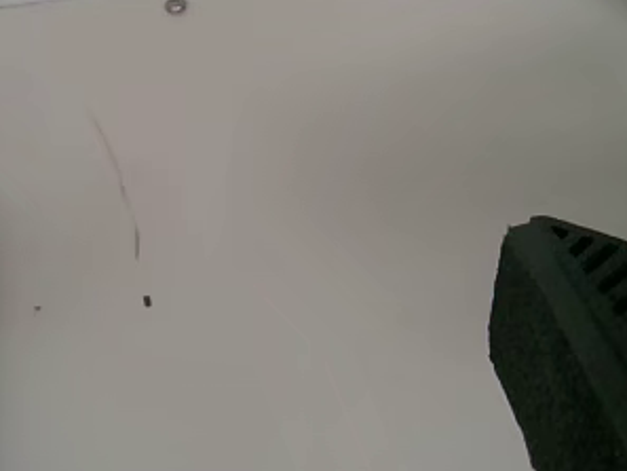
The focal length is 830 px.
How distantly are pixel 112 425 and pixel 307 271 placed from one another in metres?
0.13

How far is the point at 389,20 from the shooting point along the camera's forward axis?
53.3cm

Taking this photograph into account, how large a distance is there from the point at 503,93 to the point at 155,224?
0.23 meters

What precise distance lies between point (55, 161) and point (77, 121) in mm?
30

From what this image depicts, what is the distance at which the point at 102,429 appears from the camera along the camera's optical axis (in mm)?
406

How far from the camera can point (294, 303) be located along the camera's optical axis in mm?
443

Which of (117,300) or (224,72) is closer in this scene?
(117,300)

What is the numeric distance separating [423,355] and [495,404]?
0.04m

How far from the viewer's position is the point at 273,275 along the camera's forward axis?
449mm

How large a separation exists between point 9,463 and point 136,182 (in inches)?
6.44

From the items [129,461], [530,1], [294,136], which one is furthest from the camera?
[530,1]

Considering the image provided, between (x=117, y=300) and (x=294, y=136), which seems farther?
(x=294, y=136)

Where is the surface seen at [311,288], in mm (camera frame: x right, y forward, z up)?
(-2, 447, -28)

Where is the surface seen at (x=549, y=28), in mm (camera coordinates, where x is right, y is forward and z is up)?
(154, 541, 136)

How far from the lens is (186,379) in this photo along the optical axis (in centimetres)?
42.0

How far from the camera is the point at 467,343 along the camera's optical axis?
17.36 inches

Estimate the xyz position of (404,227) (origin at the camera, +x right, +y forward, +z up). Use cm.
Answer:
(5.0, 46.8, 0.5)

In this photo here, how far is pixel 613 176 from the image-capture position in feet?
1.62

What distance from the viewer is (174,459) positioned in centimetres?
40.3

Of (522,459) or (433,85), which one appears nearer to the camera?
(522,459)

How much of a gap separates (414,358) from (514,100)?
18.0 cm

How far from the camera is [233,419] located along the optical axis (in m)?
0.41

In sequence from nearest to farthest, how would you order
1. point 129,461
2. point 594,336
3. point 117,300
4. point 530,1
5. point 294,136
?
point 594,336
point 129,461
point 117,300
point 294,136
point 530,1
